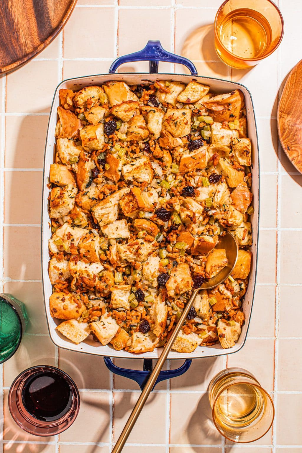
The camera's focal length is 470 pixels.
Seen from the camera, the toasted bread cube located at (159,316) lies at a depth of 51.1 cm.
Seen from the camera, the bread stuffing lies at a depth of 52.3 cm.
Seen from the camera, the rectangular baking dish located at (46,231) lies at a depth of 51.9 cm.
